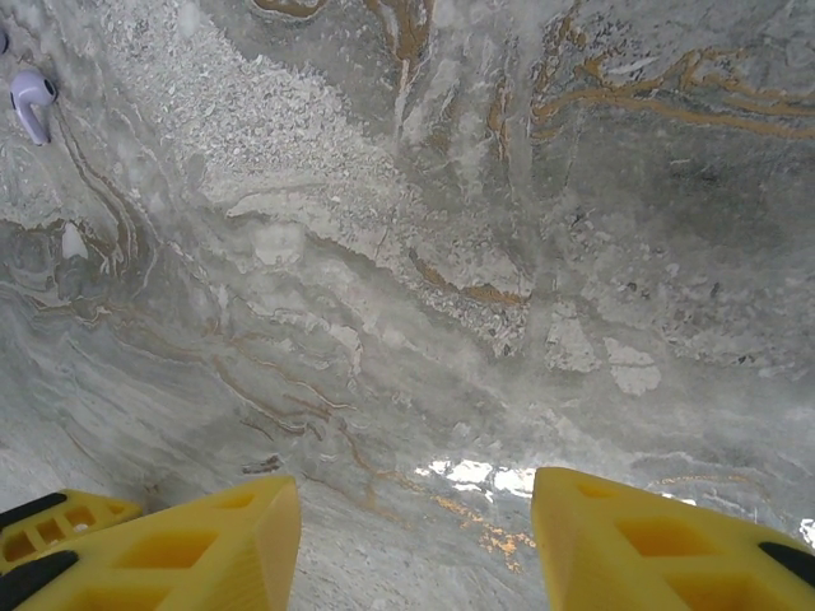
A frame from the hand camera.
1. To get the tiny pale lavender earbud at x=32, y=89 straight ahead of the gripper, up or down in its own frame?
Up.
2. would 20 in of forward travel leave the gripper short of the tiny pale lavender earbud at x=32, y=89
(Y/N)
N.
